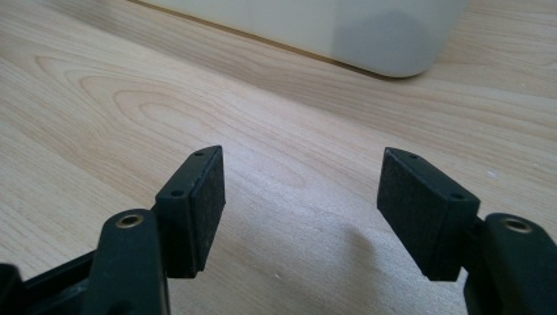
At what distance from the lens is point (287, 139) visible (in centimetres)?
14.4

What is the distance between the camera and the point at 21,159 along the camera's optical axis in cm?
14.0

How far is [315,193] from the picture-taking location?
12.6cm

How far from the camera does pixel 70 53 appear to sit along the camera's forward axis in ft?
0.63

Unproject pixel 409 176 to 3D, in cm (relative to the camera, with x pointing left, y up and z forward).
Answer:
(-3.8, -0.5, 8.2)

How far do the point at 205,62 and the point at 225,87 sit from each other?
2.9cm

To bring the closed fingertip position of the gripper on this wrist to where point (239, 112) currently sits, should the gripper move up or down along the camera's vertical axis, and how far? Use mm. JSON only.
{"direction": "up", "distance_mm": 34}

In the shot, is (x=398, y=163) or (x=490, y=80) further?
(x=490, y=80)

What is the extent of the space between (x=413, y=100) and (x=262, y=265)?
12.1 cm

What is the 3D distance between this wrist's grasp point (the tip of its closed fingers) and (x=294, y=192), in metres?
0.02

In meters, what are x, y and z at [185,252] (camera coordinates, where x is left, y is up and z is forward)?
(0.023, -0.024, 0.072)

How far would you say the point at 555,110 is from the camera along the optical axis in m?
0.15

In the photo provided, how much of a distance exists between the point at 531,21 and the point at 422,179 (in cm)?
22.0

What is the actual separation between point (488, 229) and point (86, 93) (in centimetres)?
20.0

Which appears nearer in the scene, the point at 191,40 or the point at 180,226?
the point at 180,226

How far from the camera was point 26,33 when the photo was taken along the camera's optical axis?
208mm

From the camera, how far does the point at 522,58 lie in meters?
0.18

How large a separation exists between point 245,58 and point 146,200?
0.357 feet

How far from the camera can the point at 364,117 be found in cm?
15.2

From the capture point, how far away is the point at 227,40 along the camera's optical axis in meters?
0.20

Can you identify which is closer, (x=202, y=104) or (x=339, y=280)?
(x=339, y=280)

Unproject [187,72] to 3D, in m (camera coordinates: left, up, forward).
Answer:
(0.056, 0.053, 0.177)

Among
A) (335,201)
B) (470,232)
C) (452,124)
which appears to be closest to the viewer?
(470,232)

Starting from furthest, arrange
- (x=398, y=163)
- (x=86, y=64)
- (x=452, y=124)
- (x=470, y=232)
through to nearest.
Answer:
(x=86, y=64)
(x=452, y=124)
(x=398, y=163)
(x=470, y=232)

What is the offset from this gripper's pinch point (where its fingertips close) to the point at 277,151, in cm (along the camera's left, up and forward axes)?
(0.9, 1.2, 2.8)

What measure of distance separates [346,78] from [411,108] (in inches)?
1.64

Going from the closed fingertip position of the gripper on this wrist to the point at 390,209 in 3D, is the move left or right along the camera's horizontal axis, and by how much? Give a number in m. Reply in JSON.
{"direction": "right", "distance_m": 0.028}
